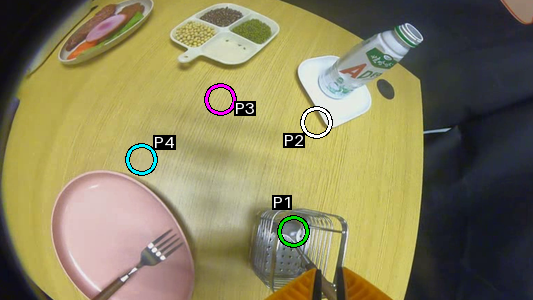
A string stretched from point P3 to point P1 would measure 0.234 meters.
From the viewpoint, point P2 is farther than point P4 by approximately 0.106 meters.
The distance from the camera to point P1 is 0.272 meters.
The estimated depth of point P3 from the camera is 0.327 meters.
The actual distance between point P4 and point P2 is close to 0.275 meters.
